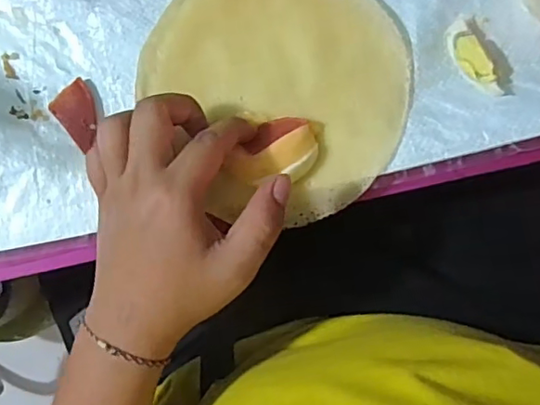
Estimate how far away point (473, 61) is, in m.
0.34
